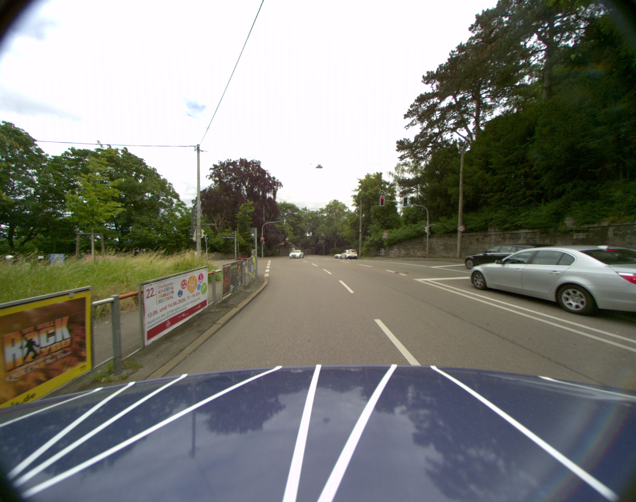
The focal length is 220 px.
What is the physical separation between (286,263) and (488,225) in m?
19.1

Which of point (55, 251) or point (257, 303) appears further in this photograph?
point (55, 251)

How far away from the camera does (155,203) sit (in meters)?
27.2

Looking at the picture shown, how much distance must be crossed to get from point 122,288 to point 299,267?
1485 centimetres

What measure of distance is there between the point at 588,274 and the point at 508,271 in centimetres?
194

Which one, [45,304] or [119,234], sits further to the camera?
[119,234]

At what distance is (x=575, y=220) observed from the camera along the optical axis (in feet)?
38.9

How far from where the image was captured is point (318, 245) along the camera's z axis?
70015 millimetres

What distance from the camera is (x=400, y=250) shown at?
27.5 meters

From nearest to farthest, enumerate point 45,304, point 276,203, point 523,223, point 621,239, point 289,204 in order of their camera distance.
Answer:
point 45,304
point 621,239
point 523,223
point 276,203
point 289,204

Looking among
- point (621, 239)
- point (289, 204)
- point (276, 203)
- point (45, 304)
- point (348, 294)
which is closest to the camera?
point (45, 304)

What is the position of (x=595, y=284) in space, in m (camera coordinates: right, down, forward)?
(5.40, 0.60, 4.37)

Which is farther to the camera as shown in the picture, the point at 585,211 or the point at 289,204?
the point at 289,204

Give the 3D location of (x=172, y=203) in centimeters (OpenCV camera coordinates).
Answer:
(-2023, -686, 3084)

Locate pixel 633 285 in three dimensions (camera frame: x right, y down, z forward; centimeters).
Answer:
(554, 57, 394)

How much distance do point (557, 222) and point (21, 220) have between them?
40490 mm

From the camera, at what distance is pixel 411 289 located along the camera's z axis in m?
8.77

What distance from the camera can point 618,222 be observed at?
10.1 meters

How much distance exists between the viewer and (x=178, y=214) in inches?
1080

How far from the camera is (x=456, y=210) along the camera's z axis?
2409cm

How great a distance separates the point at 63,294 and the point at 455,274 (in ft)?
49.5

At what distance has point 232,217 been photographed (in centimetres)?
3736

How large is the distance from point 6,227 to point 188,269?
24.0 m
